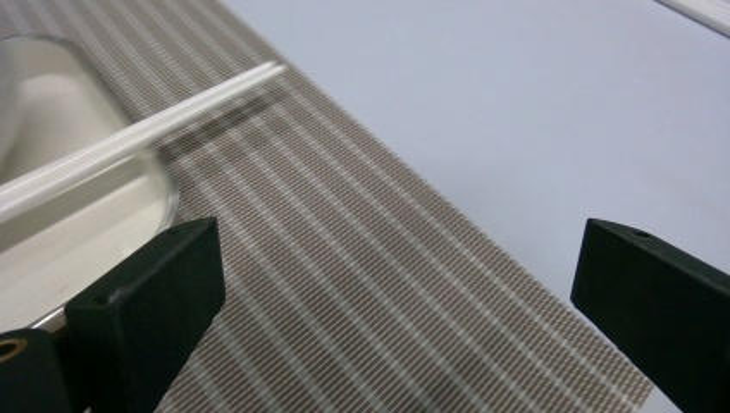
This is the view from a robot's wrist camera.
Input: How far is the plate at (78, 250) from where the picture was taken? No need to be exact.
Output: approximately 14 cm
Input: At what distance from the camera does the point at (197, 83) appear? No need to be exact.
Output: approximately 20 cm
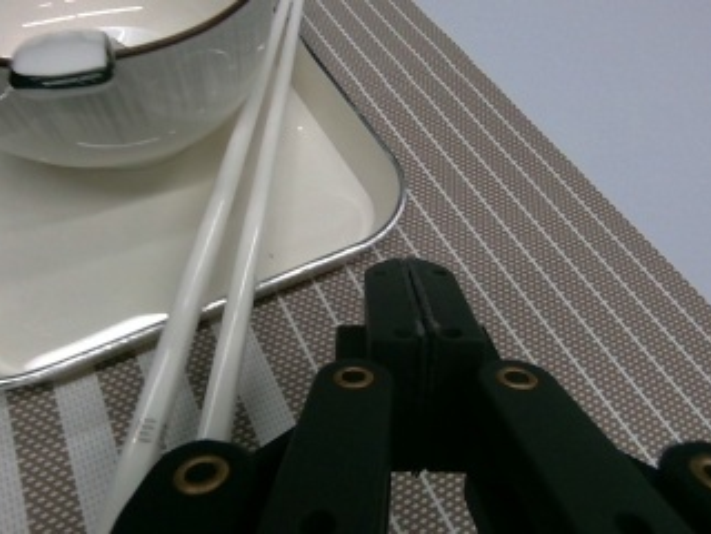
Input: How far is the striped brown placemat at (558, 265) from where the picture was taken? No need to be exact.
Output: approximately 18 cm
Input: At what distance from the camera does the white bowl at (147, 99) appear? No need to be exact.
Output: approximately 13 cm
